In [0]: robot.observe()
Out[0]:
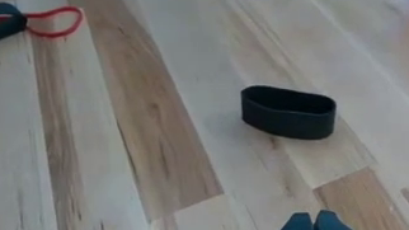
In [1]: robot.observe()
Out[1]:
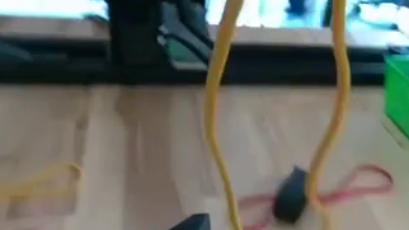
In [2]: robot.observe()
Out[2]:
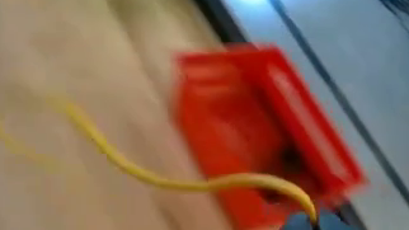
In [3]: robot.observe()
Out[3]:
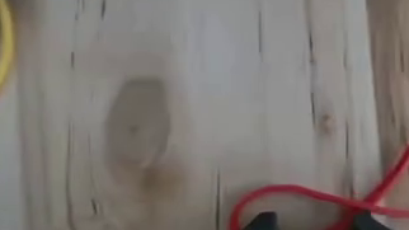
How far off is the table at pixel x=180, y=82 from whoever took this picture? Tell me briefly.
Roughly 108 mm.
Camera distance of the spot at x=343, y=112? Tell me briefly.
It's 104 mm away.
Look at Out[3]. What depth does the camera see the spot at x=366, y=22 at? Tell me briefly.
The depth is 107 mm.
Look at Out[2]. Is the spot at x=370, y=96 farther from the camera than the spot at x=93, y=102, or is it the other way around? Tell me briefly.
Farther: the spot at x=370, y=96
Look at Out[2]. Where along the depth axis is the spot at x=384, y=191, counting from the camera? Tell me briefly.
That's 1669 mm.
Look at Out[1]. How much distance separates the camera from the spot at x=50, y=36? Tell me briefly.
496 mm.
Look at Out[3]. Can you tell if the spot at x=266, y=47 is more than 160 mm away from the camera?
no
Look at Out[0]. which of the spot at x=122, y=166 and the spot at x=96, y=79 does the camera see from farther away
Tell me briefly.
I think the spot at x=96, y=79.
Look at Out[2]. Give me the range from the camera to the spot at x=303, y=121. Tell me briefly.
That's 362 mm.
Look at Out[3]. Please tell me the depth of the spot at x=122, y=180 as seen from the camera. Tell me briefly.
Approximately 105 mm.
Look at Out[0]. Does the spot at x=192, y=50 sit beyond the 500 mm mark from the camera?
no
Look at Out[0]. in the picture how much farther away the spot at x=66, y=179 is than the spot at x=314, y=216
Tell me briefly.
About 43 mm further away.
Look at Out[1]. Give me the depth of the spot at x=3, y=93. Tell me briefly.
Around 431 mm.
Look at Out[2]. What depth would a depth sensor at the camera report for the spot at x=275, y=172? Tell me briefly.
Approximately 349 mm.
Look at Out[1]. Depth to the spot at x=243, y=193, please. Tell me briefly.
Its depth is about 320 mm.
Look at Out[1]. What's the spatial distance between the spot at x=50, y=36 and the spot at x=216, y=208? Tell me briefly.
It comes to 300 mm.
